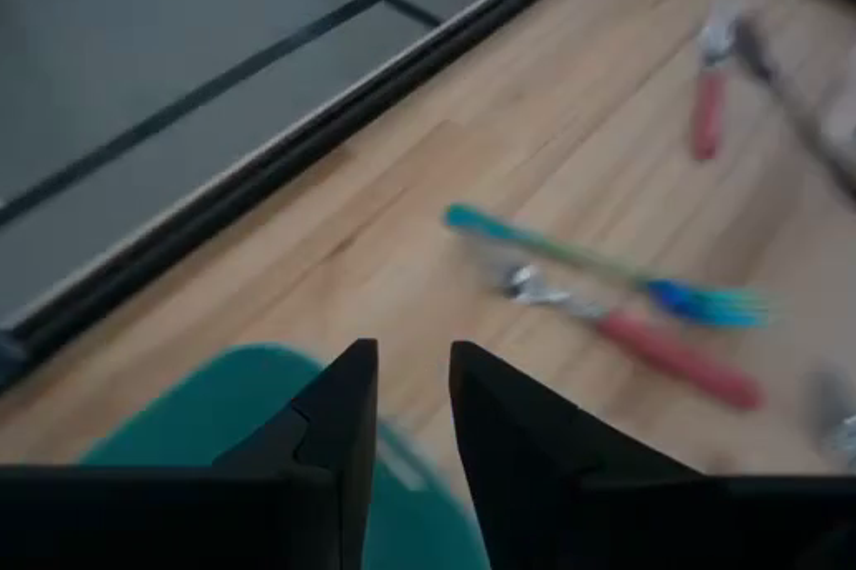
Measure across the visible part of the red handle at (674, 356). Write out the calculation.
True size: about 9.8 cm
Endpoints: (599, 319), (759, 399)
Size in pixels = sqrt((759 - 599)^2 + (399 - 319)^2) = 179 px
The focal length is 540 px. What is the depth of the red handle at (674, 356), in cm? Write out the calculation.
Distance from the camera = focal length * true size / size in pixels = 540 * 9.8 / 179 = 29.6 cm
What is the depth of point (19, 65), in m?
1.711
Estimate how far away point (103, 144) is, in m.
1.543
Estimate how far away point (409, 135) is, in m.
0.407
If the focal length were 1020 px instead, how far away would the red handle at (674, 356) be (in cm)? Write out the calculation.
Distance from the camera = focal length * true size / size in pixels = 1020 * 9.8 / 179 = 55.8 cm
